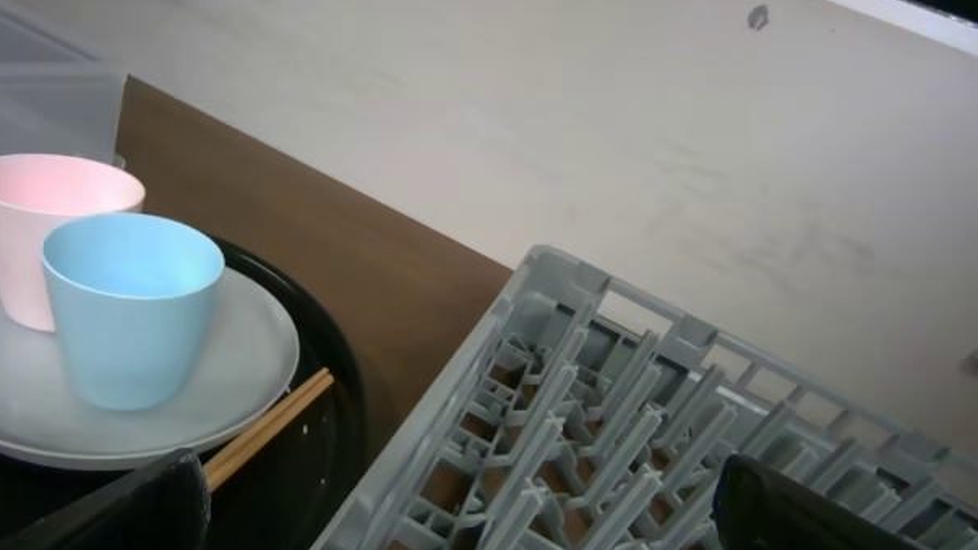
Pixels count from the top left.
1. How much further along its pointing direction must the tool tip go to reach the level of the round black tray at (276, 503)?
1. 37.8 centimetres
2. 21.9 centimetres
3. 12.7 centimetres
3. 12.7 centimetres
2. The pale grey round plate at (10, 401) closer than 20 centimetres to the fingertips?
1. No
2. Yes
1. No
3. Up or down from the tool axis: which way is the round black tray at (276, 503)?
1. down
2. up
1. down
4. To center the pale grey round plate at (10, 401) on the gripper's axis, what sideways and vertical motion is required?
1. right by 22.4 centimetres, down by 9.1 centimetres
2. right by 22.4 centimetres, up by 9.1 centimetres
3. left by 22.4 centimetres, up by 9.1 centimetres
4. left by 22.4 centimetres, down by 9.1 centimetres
4. left by 22.4 centimetres, down by 9.1 centimetres
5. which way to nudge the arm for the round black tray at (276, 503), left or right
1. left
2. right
1. left
